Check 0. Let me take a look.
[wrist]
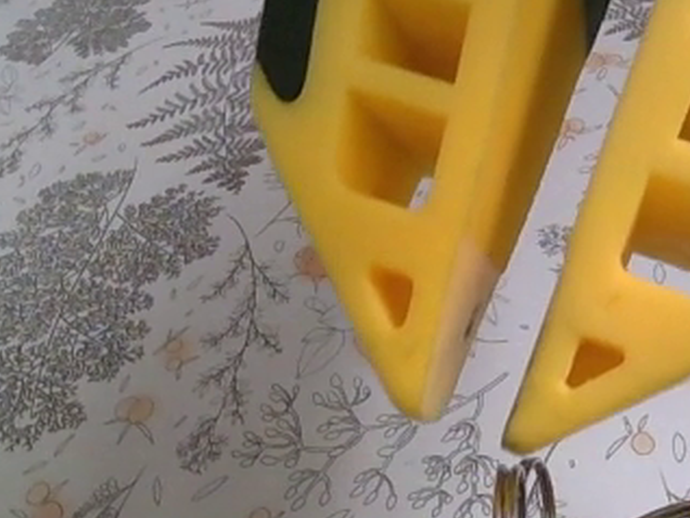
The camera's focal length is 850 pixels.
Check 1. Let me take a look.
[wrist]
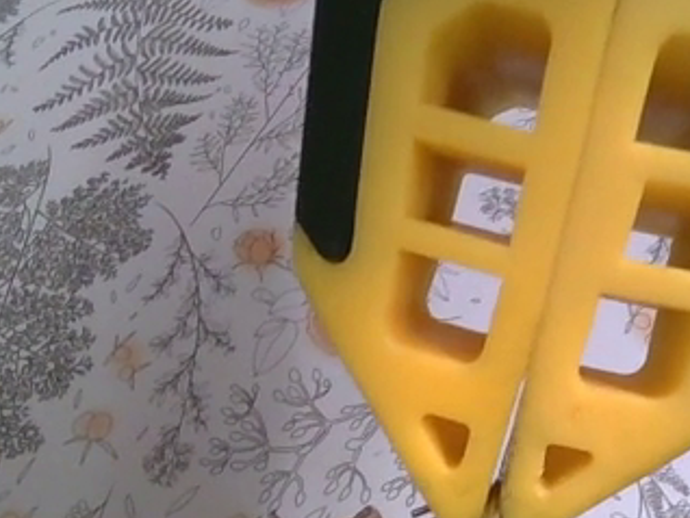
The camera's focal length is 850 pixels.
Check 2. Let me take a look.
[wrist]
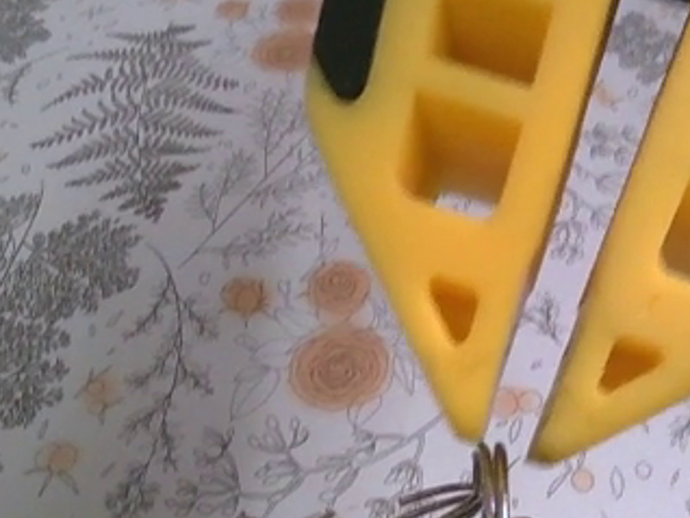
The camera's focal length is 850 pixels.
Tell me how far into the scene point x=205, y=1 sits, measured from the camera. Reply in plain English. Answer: Approximately 523 millimeters.
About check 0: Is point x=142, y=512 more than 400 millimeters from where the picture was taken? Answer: Nope.
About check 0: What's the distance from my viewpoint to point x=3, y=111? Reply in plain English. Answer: The camera is 496 millimeters from point x=3, y=111.
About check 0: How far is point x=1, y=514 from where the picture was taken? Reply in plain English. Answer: Depth: 316 millimeters.
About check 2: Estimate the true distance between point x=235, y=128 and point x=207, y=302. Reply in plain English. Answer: Just about 112 millimeters.
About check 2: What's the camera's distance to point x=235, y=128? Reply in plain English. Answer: Around 440 millimeters.
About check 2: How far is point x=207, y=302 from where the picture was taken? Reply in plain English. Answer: That's 365 millimeters.
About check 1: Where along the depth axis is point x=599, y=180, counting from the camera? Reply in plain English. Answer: Maybe 75 millimeters.
